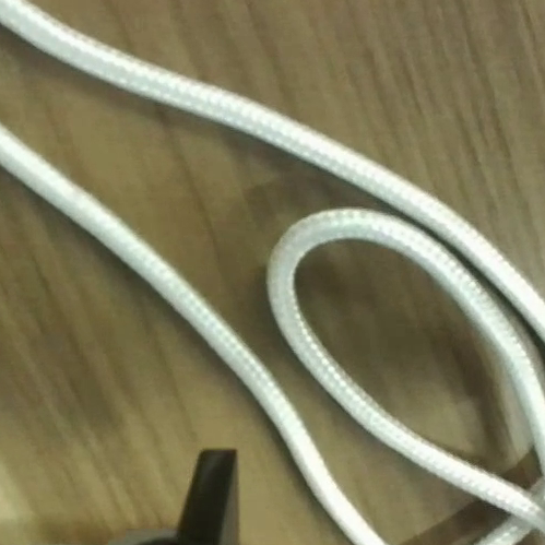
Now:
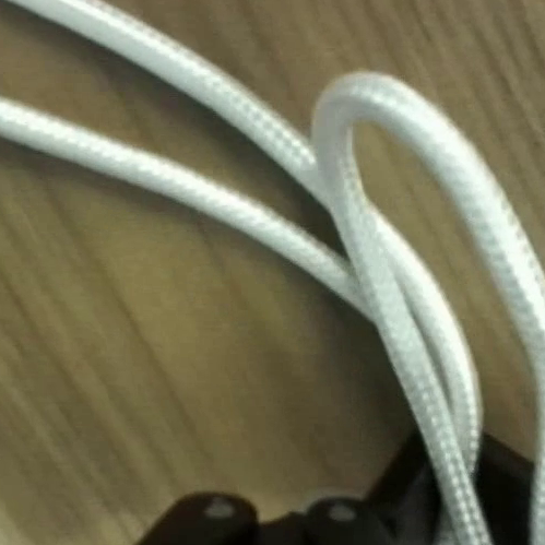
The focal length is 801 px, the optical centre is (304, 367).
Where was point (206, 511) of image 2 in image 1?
on the gripper
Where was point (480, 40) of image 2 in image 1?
[458, 118]
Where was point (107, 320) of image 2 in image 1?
[121, 308]
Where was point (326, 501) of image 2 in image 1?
on the gripper
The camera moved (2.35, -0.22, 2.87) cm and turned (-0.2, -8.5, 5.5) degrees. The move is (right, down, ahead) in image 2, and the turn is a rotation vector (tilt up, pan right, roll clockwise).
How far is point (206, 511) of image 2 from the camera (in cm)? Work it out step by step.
In image 1: it moves with the camera, so can't triangulate
Depth by eye ≈ 12.4 cm
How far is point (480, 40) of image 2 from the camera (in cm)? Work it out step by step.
In image 1: (458, 118)
Lens distortion: small
Corrected for the turn = (458, 118) rotated by (0.2, 8.5, -5.5) degrees = (560, 85)
Disparity in x = 560 − 480 = 80 px
Pixels from centre = 560 − 304 = 256 px
Depth = (focal length × move right − pixels from centre × move ahead) / disparity = (801 × 2.35 − 256 × 2.87) / 80 = (1882.35 − 734.72) / 80 = 1147.63 / 80 = 14.3 cm
